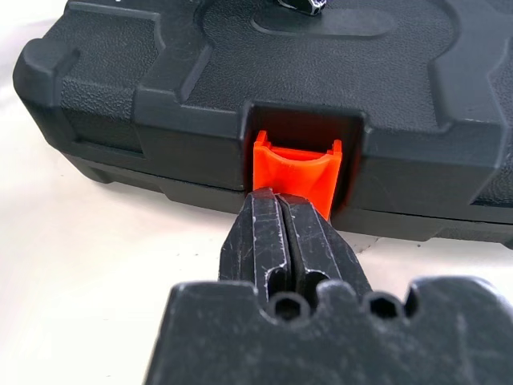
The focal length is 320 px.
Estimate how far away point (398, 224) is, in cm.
12.0
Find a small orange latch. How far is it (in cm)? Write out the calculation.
Position in the image: (292, 164)
Edge pixels: (252, 169), (337, 180)
Apparent span = sqrt((337 - 252)**2 + (180 - 169)**2) = 86 px
Actual span ~ 2.8 cm
Depth = focal length * actual span / apparent span = 320 * 2.8 / 86 = 10.4 cm
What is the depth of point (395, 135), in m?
0.093
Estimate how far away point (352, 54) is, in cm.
11.3
